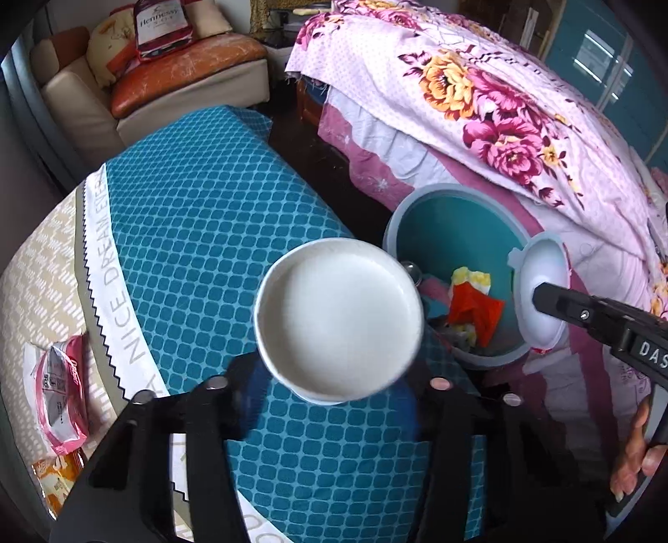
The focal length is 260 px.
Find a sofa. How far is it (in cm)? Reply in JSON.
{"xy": [167, 84], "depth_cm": 59.1}
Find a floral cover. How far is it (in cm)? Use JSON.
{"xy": [480, 92], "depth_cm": 25.2}
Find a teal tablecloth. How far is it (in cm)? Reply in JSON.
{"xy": [201, 217], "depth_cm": 20.0}
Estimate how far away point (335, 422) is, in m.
0.14
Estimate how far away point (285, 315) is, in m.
0.09
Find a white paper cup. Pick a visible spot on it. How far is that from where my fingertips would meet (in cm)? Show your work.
Where the fingertips would meet: pixel (326, 338), depth ≈ 13.1 cm
White paper cup: pixel (338, 318), depth ≈ 8.8 cm
Ahead = object depth - fingertip depth = 8.8 - 13.1 = -4.3 cm
Right of the fingertips ≈ 0.4 cm
Down from the fingertips ≈ -1.9 cm
Straight-line distance = √(ahead² + right² + down²) = √((-4.3)² + 0.4² + (-1.9)²) = 4.7 cm
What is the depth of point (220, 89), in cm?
74.2
